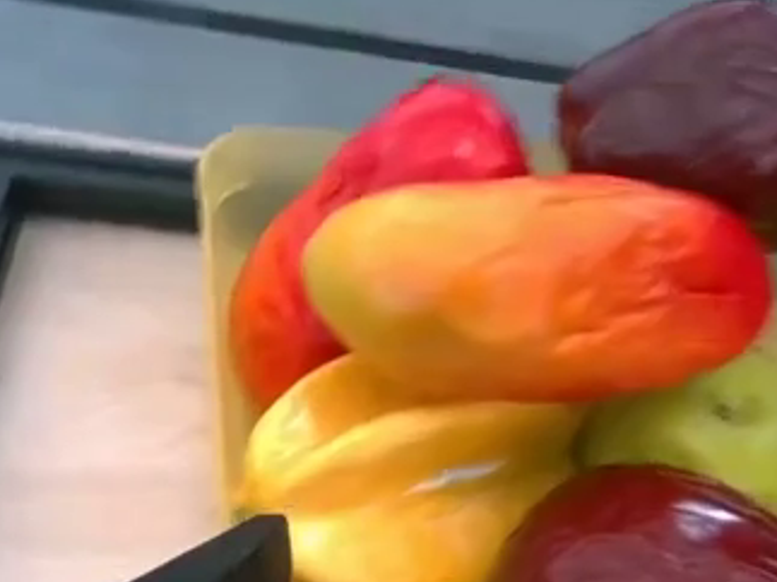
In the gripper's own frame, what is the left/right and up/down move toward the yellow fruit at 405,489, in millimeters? left: 29mm and down: 30mm
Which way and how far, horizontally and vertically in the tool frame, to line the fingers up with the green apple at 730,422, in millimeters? right: 61mm and down: 24mm
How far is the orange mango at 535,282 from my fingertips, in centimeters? 8.2cm
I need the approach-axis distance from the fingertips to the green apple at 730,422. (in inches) 4.4in
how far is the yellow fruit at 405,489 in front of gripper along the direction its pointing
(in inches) 3.2in
